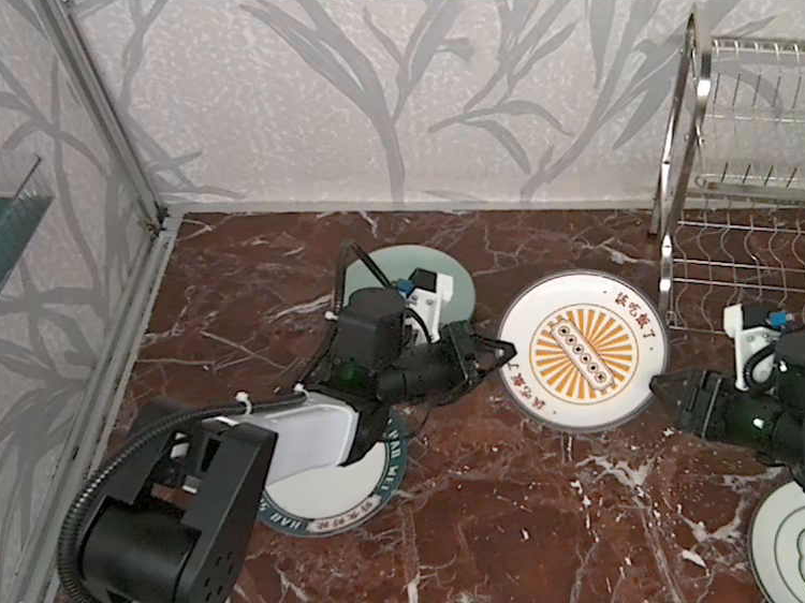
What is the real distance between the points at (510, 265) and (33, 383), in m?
0.644
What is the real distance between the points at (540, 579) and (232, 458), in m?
0.478
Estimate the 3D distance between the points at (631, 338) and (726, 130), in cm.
43.4
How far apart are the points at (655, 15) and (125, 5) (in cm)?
68.5
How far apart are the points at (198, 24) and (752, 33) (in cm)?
73.4
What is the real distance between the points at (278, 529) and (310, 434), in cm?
31.6
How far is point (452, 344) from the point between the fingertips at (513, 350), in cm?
11.0
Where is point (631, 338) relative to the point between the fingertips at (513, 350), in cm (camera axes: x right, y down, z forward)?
13.7, -1.4, 0.0
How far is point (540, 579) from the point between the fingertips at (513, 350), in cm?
25.6
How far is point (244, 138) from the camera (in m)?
1.185
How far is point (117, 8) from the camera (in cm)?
101.3
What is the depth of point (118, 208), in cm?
119.7
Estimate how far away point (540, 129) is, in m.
1.176
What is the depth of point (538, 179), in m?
1.251
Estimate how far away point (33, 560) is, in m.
0.937
